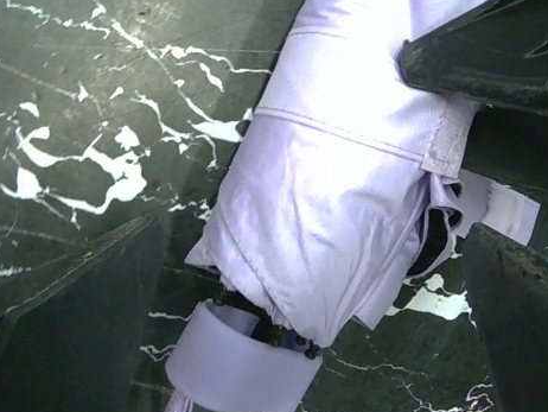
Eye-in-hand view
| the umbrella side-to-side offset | Right: 1 cm |
